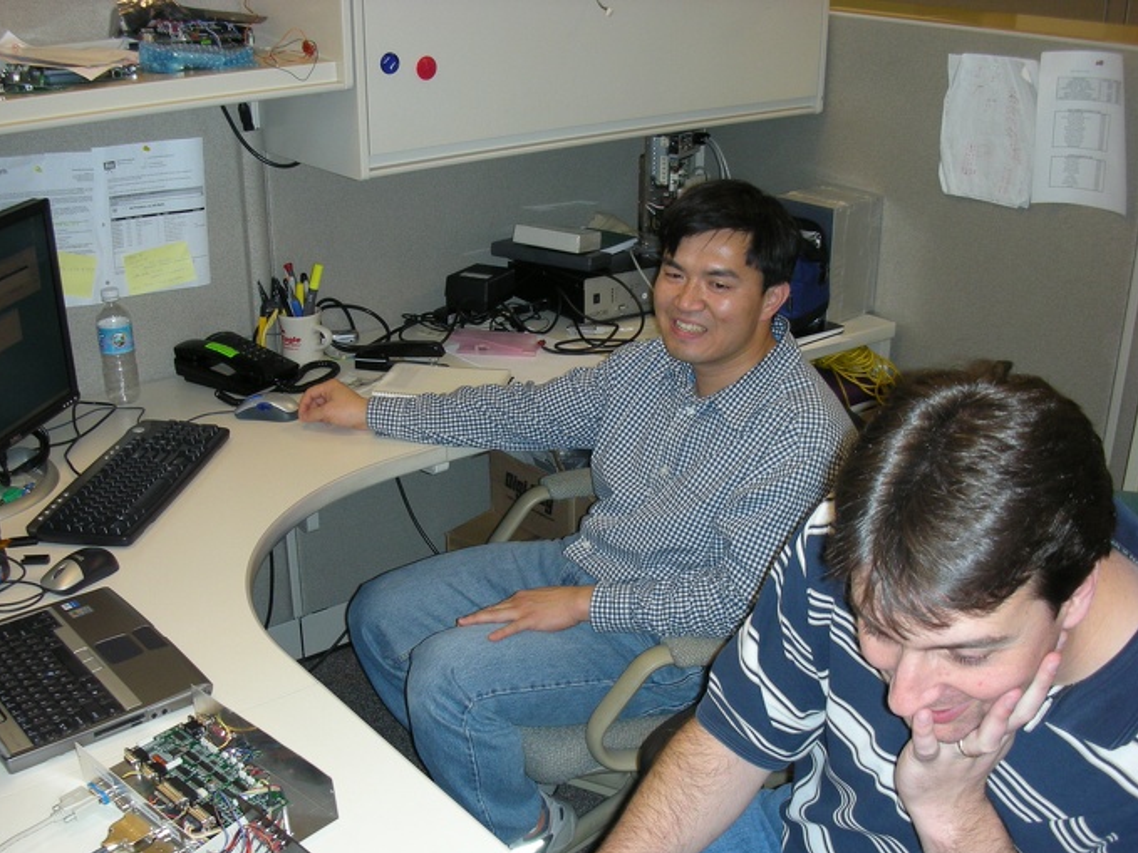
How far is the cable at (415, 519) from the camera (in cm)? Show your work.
Endpoints: (394, 479), (435, 555)
Physical span: about 18.0 cm
Apparent span = sqrt((435 - 394)^2 + (555 - 479)^2) = 86 px
Focal length: about 1340 px
Distance = focal length * physical span / apparent span = 1340 * 18.0 / 86 = 280.5 cm
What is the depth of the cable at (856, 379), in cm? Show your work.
Endpoints: (840, 351), (879, 401)
Physical span: about 13.2 cm
Apparent span = sqrt((879 - 840)^2 + (401 - 351)^2) = 63 px
Distance = focal length * physical span / apparent span = 1340 * 13.2 / 63 = 280.8 cm
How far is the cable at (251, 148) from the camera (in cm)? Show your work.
Endpoints: (219, 107), (297, 167)
Physical span: about 17.8 cm
Apparent span = sqrt((297 - 219)^2 + (167 - 107)^2) = 98 px
Distance = focal length * physical span / apparent span = 1340 * 17.8 / 98 = 243.4 cm
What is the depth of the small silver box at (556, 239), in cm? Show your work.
Endpoints: (512, 235), (601, 243)
Physical span: about 19.6 cm
Apparent span = sqrt((601 - 512)^2 + (243 - 235)^2) = 89 px
Distance = focal length * physical span / apparent span = 1340 * 19.6 / 89 = 295.1 cm
